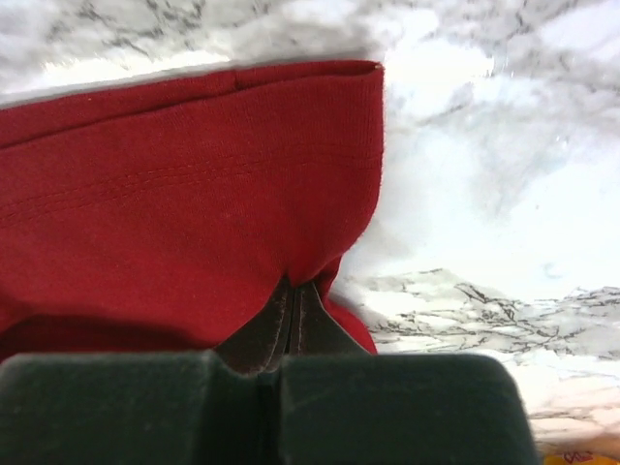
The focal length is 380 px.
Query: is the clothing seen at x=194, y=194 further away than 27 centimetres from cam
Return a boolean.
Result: False
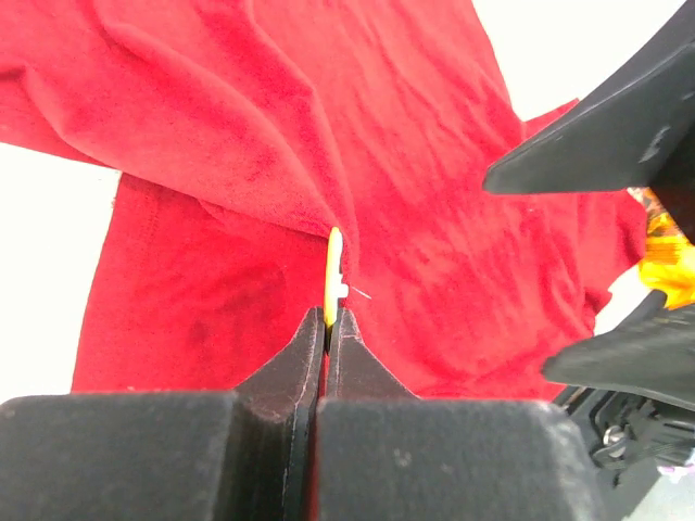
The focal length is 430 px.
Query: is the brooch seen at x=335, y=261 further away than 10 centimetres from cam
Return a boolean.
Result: True
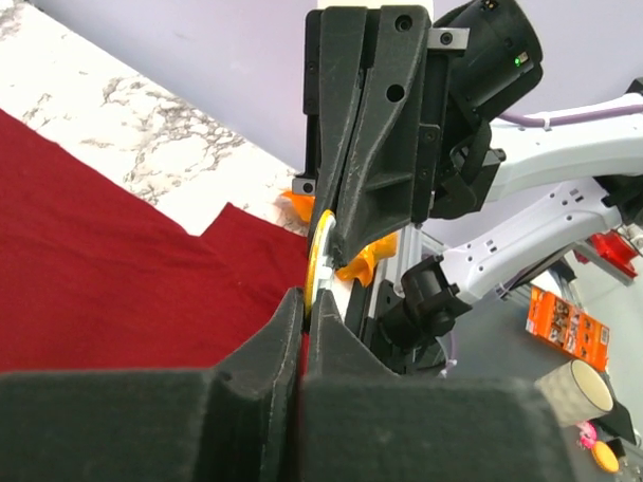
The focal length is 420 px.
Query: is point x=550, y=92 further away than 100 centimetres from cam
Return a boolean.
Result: False
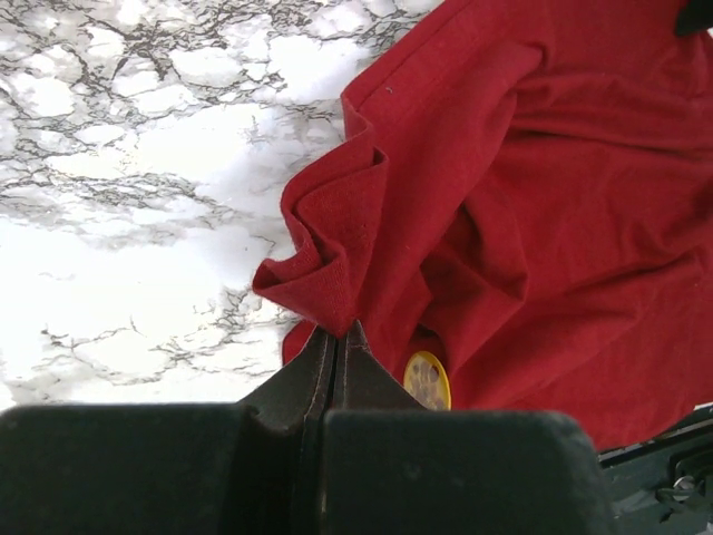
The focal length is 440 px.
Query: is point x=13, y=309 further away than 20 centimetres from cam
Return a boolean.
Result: True
